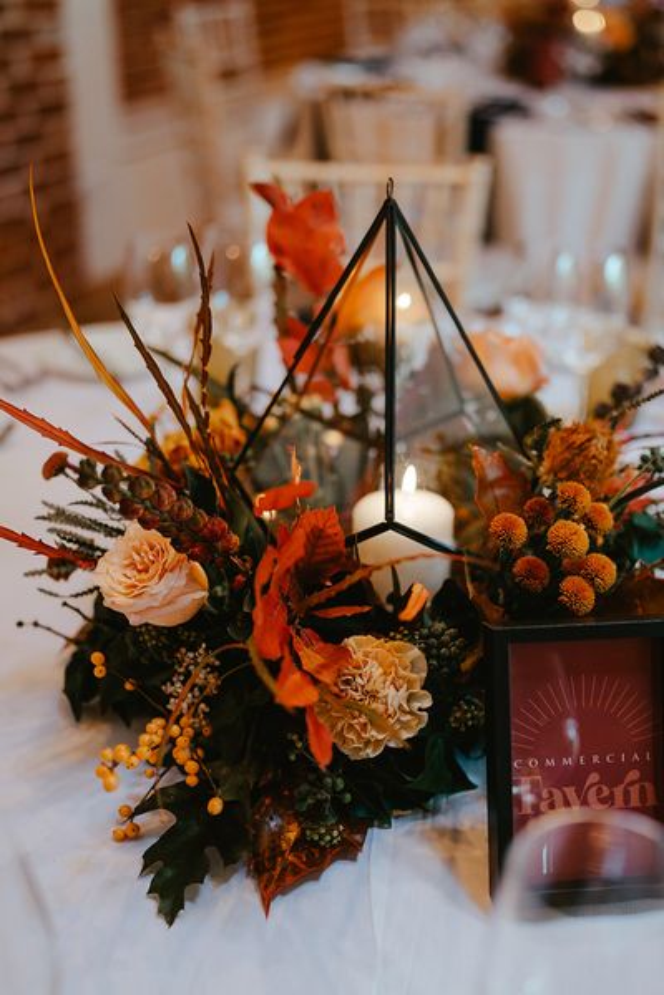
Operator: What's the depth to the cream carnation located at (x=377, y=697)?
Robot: 103.8 centimeters
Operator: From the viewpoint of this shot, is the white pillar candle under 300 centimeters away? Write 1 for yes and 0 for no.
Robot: 1
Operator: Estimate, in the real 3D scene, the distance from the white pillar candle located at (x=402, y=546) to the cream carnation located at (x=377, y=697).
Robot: 13.0 centimeters
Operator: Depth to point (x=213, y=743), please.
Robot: 108.2 centimeters
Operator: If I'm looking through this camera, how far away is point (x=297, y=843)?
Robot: 105.5 centimeters
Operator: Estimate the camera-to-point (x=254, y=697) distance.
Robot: 106.1 centimeters
